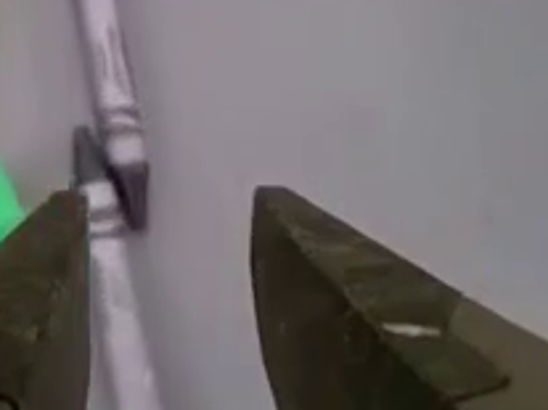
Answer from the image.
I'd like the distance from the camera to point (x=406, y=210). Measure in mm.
195 mm.
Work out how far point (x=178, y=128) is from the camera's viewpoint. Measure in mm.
182 mm.
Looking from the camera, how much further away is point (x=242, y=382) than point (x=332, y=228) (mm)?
81 mm.
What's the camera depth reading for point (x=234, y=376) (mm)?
177 mm.
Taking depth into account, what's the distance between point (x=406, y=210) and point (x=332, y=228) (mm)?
100 mm.
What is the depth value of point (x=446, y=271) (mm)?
195 mm.
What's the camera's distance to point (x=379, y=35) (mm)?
200 mm.
